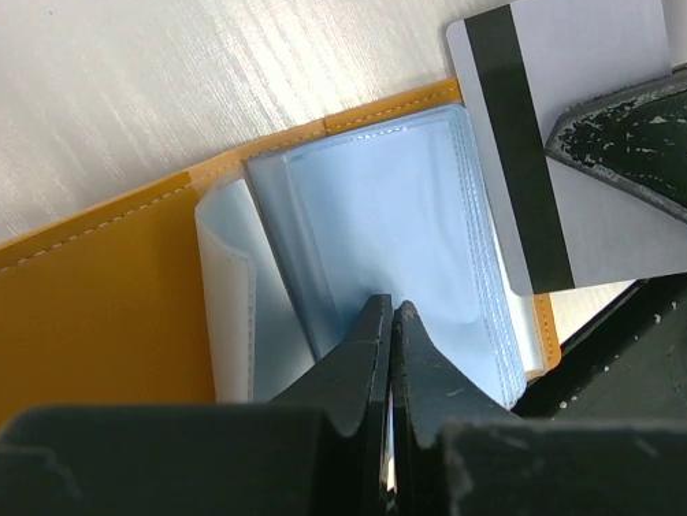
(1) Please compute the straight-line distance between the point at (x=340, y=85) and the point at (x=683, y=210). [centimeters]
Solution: 9.5cm
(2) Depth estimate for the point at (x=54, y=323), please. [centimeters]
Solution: 12.4cm
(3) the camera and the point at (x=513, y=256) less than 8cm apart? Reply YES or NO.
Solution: NO
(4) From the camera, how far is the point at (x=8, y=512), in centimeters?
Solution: 3.2cm
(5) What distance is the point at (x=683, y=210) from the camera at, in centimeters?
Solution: 13.0cm
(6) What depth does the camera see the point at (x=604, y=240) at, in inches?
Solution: 6.0in
